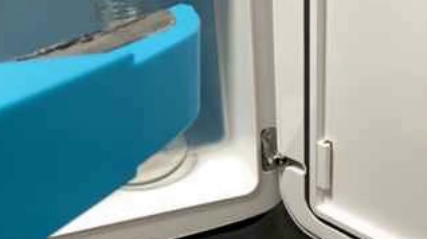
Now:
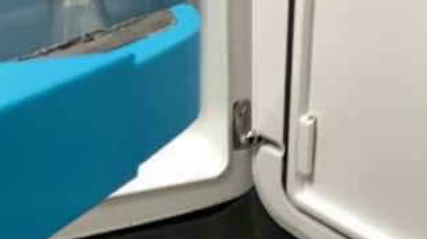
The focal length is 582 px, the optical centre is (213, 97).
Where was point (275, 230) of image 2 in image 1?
[302, 238]
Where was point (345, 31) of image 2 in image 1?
[352, 69]
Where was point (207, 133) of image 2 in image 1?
[238, 156]
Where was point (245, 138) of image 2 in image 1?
[272, 160]
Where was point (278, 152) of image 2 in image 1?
[301, 171]
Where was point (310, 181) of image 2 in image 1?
[330, 195]
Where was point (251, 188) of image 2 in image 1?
[279, 203]
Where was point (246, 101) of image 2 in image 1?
[272, 128]
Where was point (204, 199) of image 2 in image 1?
[239, 214]
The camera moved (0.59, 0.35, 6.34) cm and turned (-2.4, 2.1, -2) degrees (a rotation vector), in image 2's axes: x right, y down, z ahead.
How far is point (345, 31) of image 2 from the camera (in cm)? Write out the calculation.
In image 1: (352, 69)
Lens distortion: small
Corrected for the turn = (352, 69) rotated by (2.4, -2.1, 2) degrees = (331, 49)
Disparity in y = 49 − 31 = 18 px
Pixels from centre = 49 − 97 = -48 px
Depth = (focal length × move down − pixels from centre × move ahead) / disparity = (582 × 0.35 − (-48) × 6.34) / 18 = (203.7 − (-304.32)) / 18 = 508.02 / 18 = 28.2 cm
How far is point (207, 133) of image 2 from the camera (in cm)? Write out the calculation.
In image 1: (238, 156)
Lens distortion: small
Corrected for the turn = (238, 156) rotated by (2.4, -2.1, 2) degrees = (215, 132)
Disparity in x = 215 − 207 = 8 px, too small to triangulate
Depth ≈ 40.2 cm
